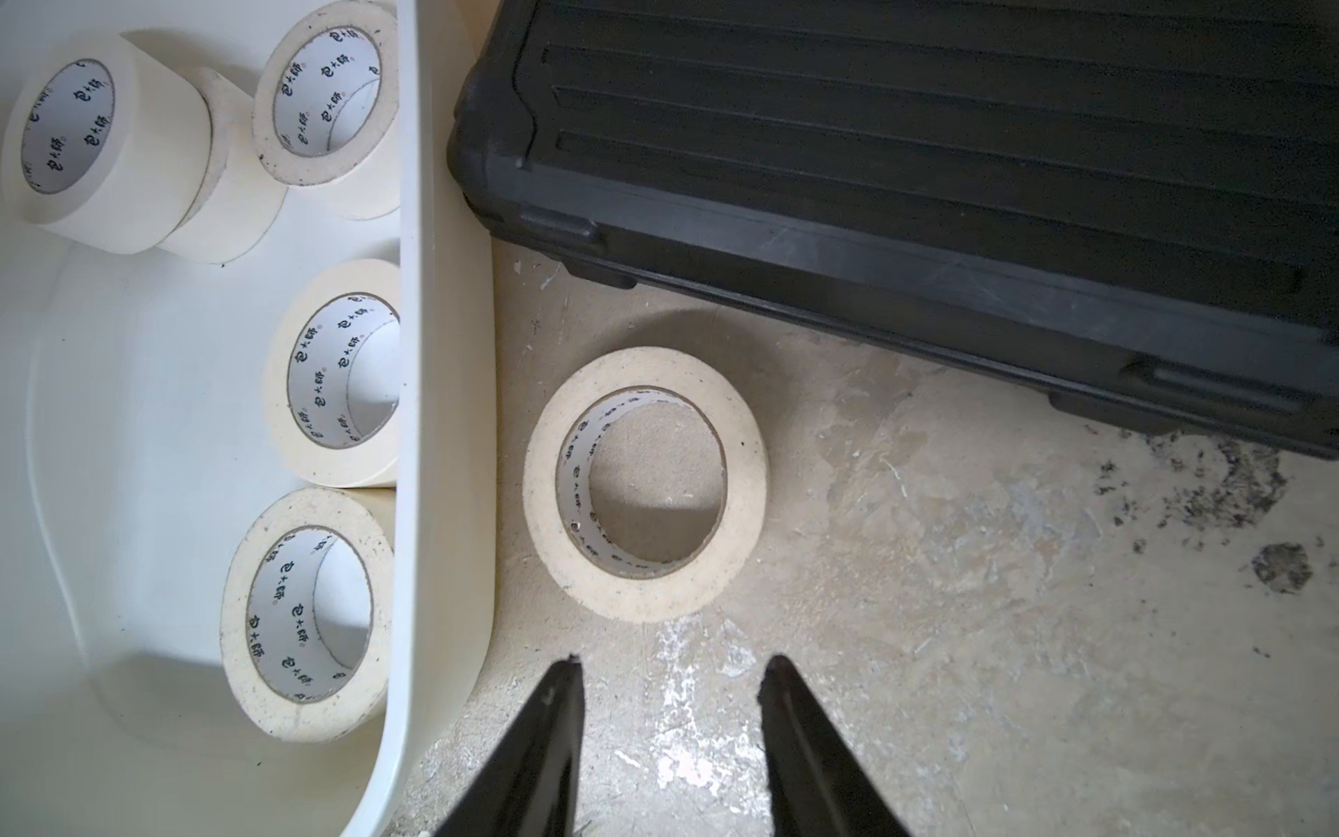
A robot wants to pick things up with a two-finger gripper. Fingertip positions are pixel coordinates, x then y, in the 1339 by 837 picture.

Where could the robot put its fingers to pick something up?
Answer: [[651, 633], [653, 534]]

